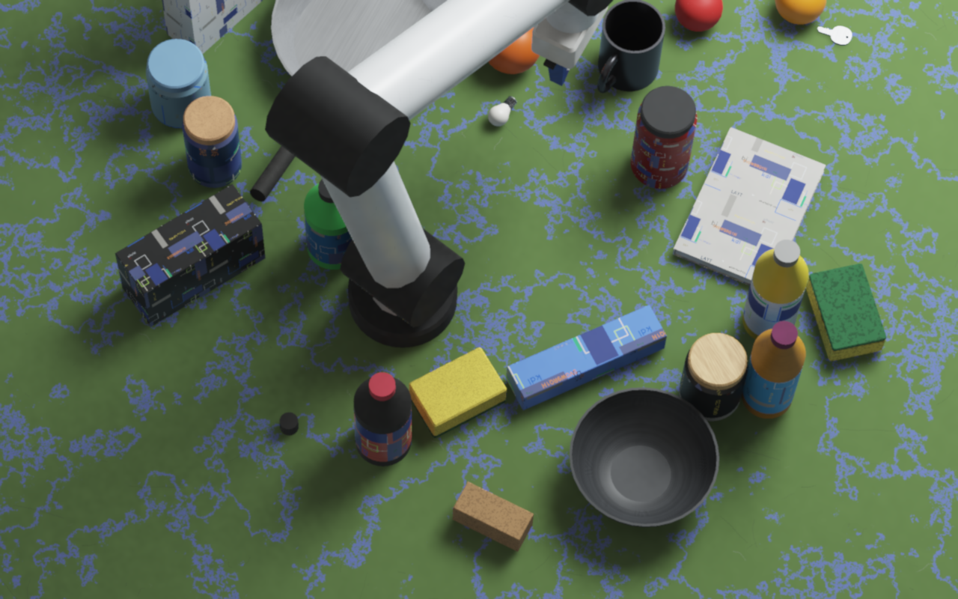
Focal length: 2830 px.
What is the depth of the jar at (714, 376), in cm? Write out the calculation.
Real span: about 7.3 cm
Edges: (683, 369), (744, 384)
Span in pixels = sqrt((744 - 683)^2 + (384 - 369)^2) = 63 px
Distance from the camera = focal length * real span / span in pixels = 2830 * 7.3 / 63 = 327.9 cm
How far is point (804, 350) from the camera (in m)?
3.295
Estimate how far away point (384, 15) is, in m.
3.622
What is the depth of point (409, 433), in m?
3.321
